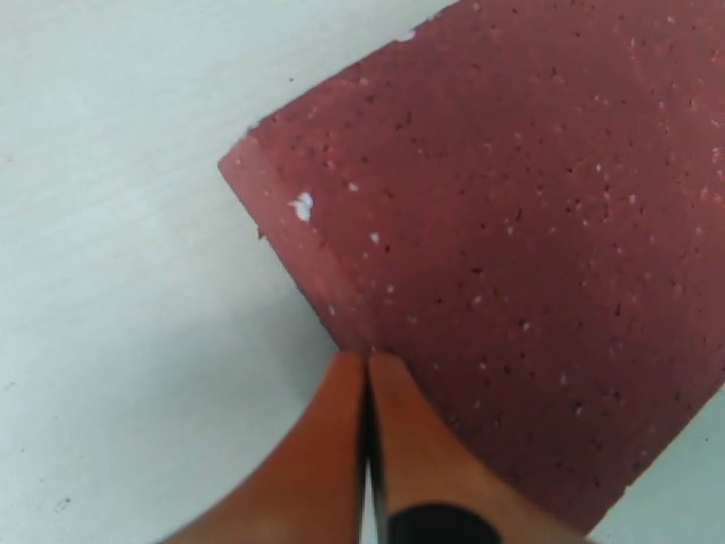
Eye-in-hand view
Comparing how far pixel 704,432 and pixel 209,205 are from the camera, the nearer is pixel 209,205.
Pixel 50,189 sits 141 millimetres from the camera.
Seen from the camera, pixel 85,228 lies at a depth of 143 millimetres.
In the real scene, pixel 85,228 and pixel 704,432 are separated by 212 millimetres, point to point.
Pixel 127,311 and pixel 50,189 sit about 36 millimetres from each other.
